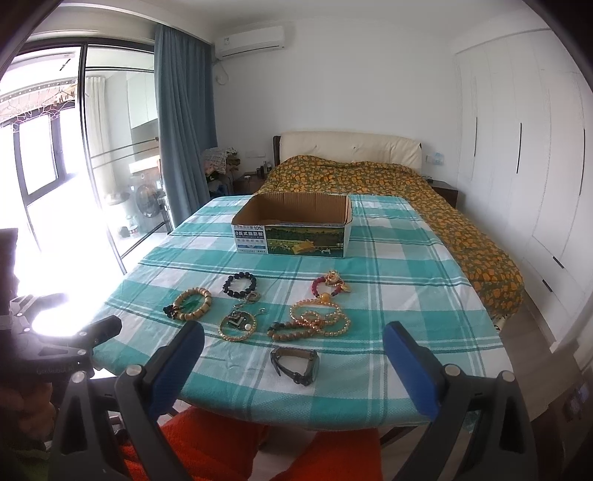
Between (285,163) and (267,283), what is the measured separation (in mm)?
2164

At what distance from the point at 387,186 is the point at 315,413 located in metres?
2.193

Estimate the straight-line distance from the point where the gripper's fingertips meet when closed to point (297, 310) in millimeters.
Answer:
277

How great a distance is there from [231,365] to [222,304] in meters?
0.143

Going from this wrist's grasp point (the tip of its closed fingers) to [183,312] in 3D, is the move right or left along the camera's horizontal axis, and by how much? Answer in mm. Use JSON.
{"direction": "left", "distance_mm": 213}

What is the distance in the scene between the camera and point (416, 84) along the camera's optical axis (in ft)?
5.872

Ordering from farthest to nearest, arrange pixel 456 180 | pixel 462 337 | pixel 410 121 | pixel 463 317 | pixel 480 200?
pixel 456 180 > pixel 410 121 > pixel 480 200 > pixel 463 317 > pixel 462 337

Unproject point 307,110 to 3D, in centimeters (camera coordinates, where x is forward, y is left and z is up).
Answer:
(224.8, -17.7, 168.7)

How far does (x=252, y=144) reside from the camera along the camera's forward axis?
258.1 cm

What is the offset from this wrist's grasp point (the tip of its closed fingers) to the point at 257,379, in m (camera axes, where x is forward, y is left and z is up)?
(0.155, 0.050, -0.137)

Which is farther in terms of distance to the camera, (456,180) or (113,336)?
(456,180)

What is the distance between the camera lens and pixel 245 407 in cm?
24.7

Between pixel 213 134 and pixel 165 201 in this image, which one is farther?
pixel 213 134

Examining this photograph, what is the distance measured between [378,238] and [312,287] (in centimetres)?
28.0

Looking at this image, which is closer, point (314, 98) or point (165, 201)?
point (165, 201)

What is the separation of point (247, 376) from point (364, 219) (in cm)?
60.1

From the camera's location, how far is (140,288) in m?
0.465

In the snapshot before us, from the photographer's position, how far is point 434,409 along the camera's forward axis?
0.193 feet

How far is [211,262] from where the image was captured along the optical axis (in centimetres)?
54.9

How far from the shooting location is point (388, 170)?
217.1cm

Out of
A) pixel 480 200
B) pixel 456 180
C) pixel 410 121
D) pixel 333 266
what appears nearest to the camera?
pixel 333 266

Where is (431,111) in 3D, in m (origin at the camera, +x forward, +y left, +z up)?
(1.930, -1.665, 1.722)

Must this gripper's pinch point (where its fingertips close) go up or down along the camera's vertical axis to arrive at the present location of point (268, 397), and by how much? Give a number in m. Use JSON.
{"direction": "down", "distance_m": 0.151}

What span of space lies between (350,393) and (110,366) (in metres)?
0.409

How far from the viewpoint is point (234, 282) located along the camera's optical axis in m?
0.478

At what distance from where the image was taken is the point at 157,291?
45.6 centimetres

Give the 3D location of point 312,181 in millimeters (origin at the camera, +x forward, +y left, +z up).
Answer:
(2145, -197, 729)
